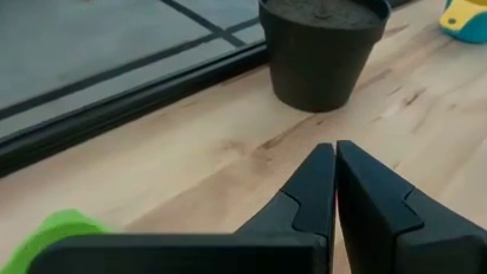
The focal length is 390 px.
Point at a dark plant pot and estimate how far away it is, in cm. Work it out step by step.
Location: (319, 53)
Edges: (268, 44), (373, 44)
Span in pixels = 373 − 268 = 105 px
Actual span ≈ 9.3 cm
Depth = focal length × actual span ÷ span in pixels = 390 × 9.3 ÷ 105 = 34.5 cm
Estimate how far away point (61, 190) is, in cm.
27.2
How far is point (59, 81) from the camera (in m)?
1.715
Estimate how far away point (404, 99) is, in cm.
41.0
